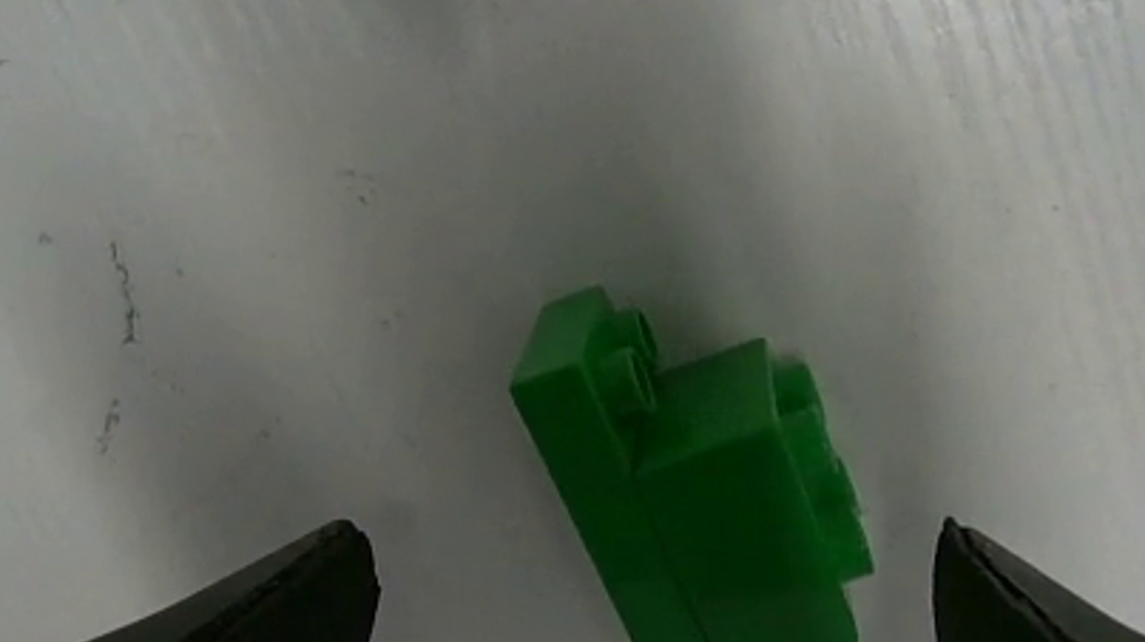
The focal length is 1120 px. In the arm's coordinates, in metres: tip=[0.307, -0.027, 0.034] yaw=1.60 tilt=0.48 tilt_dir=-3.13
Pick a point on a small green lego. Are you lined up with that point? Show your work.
Small green lego: at (706, 490)
Spot straight below the gripper: (649, 546)
Offset right in the picture: about 0.007 m
Offset up in the picture: about 0.013 m
Picture right, in the arm's axes = (cos(yaw), sin(yaw)) = (cos(1.60), sin(1.60)) = (-0.029, 1.000)
Picture up, in the arm's axes = (-sin(yaw), cos(yaw)) = (-1.000, -0.029)
Move = offset right * picture right + offset up * picture up = 0.007 * (-0.029, 1.000) + 0.013 * (-1.000, -0.029) = (-0.013, 0.007) m
Goal = tip + move = (0.307, -0.027) + (-0.013, 0.007) = (0.294, -0.020) m
Length of the move = sqrt((-0.013)^2 + 0.007^2) = 0.015 m
Lined up (within 0.02 m)? 0.015 < 0.02, so yes
